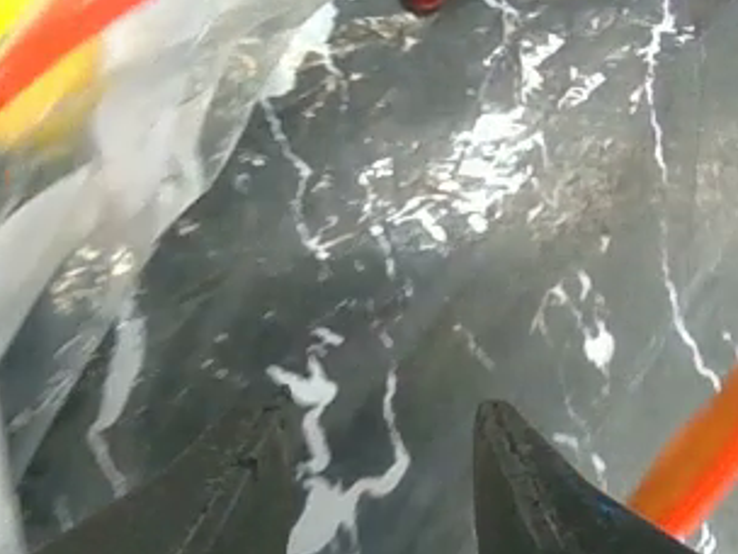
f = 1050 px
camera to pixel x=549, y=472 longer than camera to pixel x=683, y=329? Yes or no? No.
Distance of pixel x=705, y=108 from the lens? 7.9 inches.
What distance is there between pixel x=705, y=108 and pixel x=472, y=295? 2.3 inches.
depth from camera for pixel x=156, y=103 7.4 inches.
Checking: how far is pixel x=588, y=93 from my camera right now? 7.9 inches.
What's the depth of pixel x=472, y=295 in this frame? 8.0 inches.
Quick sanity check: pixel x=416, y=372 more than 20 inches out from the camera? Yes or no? No.
